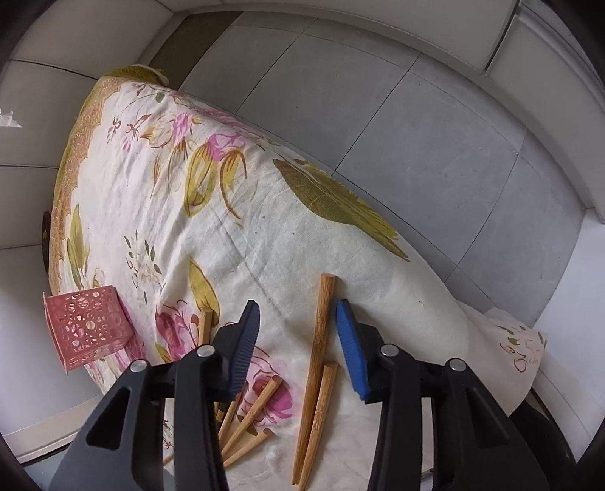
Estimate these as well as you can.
> closer to camera: the spot at column 464, row 93 or the spot at column 183, row 286?
spot at column 183, row 286
> depth check: the spot at column 338, row 209 vs the spot at column 453, row 131, which is farther
spot at column 453, row 131
> Please determine how far apart the spot at column 338, row 209 and the spot at column 146, row 246 are. Measure in meters. Just the number.
0.170
> What distance separates the spot at column 107, row 225 from the spot at column 464, row 93? Measure in meters. Just the number.
0.667
> Which has the lower depth value, the spot at column 352, row 392 or the spot at column 107, row 225?
spot at column 352, row 392
> What's the camera depth reading for the spot at column 146, row 246? Measure in meters. Just the number.
0.180
